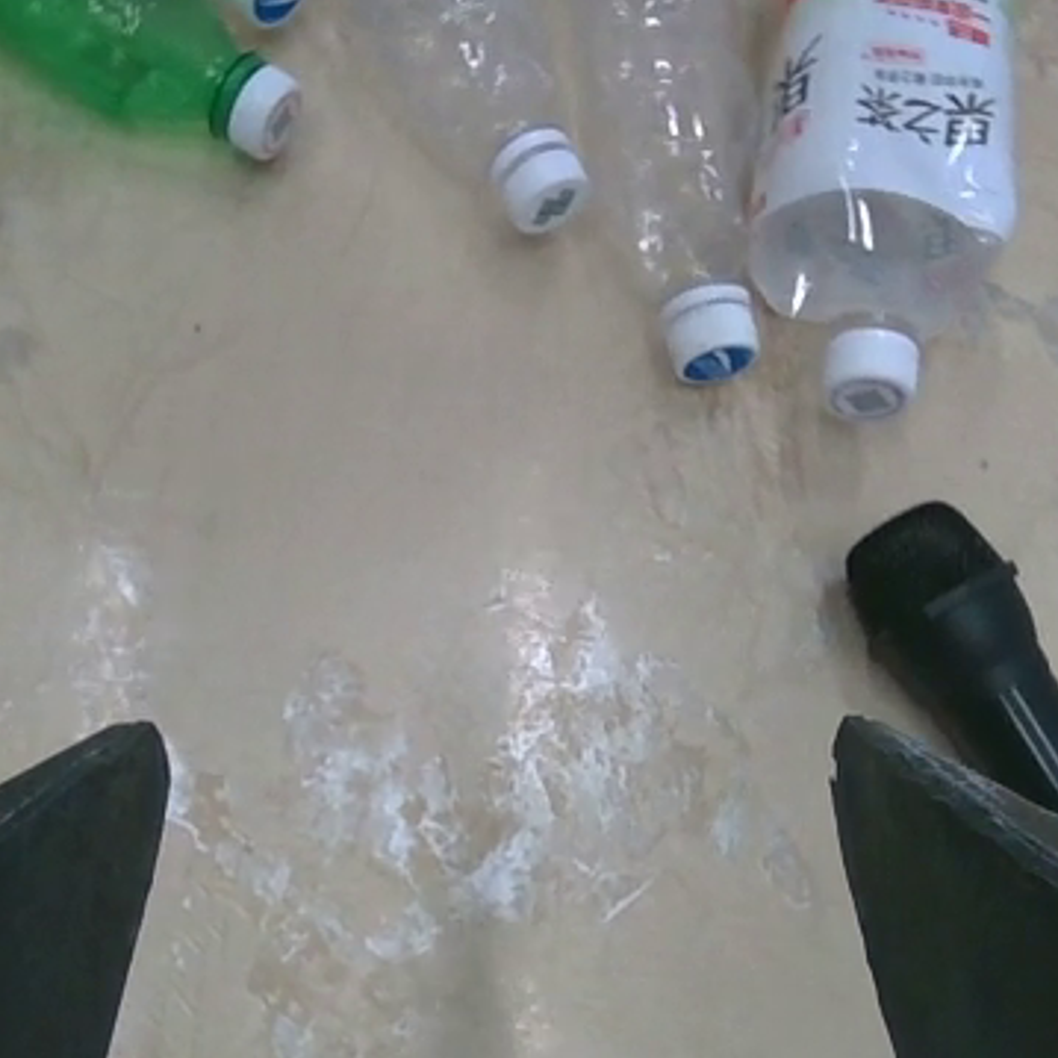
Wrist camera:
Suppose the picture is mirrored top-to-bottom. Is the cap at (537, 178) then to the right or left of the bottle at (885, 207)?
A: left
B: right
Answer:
A
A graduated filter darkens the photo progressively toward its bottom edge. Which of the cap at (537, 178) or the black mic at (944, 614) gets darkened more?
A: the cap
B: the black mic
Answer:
B
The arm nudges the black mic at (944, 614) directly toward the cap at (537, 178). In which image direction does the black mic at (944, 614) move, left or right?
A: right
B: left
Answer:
B
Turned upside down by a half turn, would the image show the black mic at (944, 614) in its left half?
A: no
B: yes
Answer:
B
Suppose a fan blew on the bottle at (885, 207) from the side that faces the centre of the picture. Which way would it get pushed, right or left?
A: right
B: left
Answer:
A
